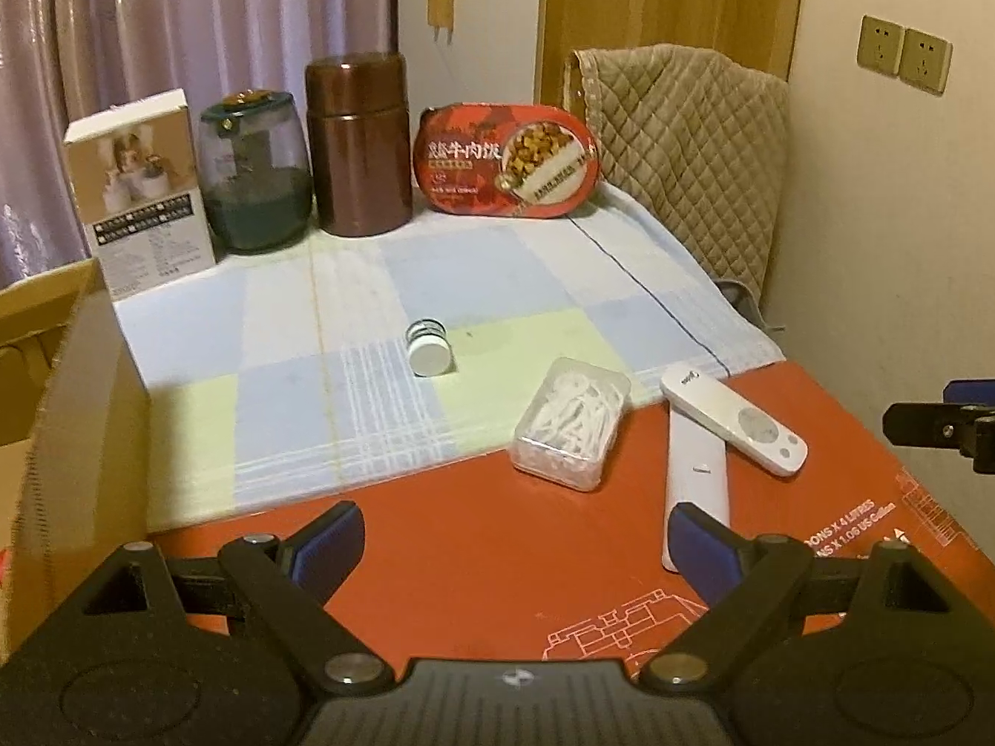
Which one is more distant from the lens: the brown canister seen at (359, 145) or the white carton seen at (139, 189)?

The more distant is the brown canister.

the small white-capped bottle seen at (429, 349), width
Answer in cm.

About 3.2 centimetres across.

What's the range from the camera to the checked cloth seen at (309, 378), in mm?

399 millimetres.

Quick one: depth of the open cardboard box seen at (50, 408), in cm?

Its depth is about 18.2 centimetres.

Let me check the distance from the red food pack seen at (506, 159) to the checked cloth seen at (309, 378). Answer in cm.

Approximately 34.5 centimetres.

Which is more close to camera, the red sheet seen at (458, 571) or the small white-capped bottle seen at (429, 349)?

The red sheet is nearer the lens.

